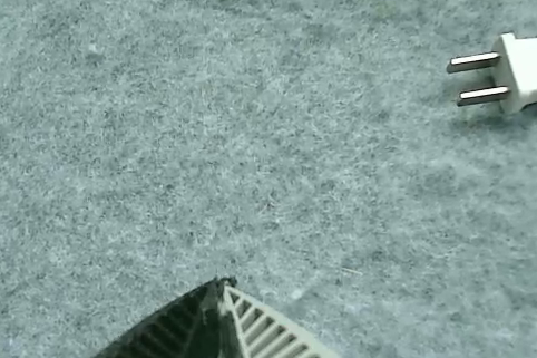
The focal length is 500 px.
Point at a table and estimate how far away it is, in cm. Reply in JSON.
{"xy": [214, 148], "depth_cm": 18.4}
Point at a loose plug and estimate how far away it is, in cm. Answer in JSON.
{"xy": [525, 63], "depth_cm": 15.3}
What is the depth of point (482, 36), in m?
0.17
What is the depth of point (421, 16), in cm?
17.8
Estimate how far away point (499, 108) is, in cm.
16.4
